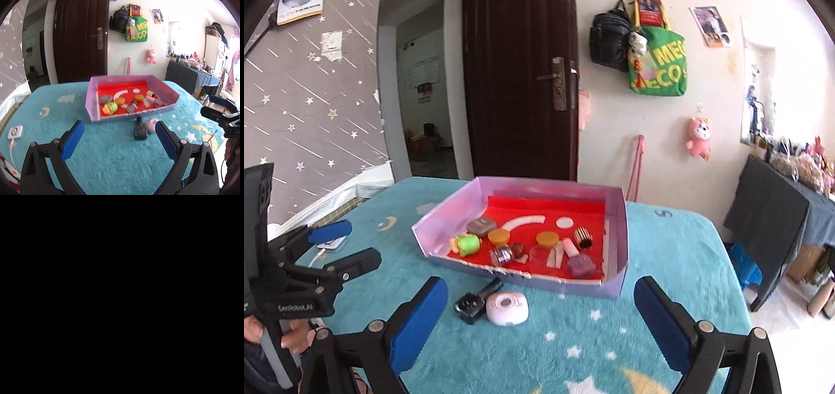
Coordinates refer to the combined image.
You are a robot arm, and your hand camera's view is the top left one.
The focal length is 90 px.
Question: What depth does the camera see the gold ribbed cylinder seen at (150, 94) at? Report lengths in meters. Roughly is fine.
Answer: It's about 0.37 m away.

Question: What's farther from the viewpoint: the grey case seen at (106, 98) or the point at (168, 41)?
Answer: Farther: the point at (168, 41)

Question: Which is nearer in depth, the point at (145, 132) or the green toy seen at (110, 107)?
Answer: The point at (145, 132) is nearer the lens.

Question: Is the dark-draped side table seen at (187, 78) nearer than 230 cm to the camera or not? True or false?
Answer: true

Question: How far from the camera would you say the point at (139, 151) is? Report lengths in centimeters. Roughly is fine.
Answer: 19 cm from the camera.

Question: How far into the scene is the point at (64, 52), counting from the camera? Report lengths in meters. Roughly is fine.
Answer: Estimated at 0.96 m.

